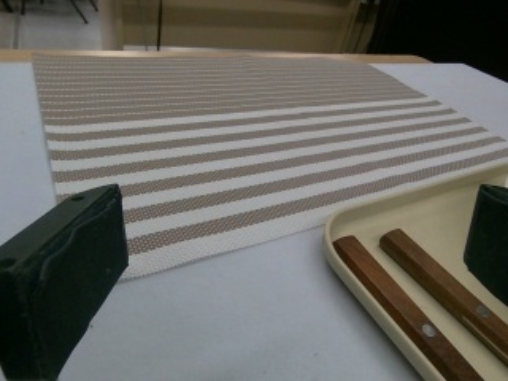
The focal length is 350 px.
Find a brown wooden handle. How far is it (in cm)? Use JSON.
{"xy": [505, 343], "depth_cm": 16.0}
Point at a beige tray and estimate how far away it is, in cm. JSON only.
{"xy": [431, 210], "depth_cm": 24.8}
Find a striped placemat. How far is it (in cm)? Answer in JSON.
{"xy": [243, 143], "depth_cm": 28.0}
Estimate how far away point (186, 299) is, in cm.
16.3
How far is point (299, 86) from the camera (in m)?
0.407
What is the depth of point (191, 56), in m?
0.424
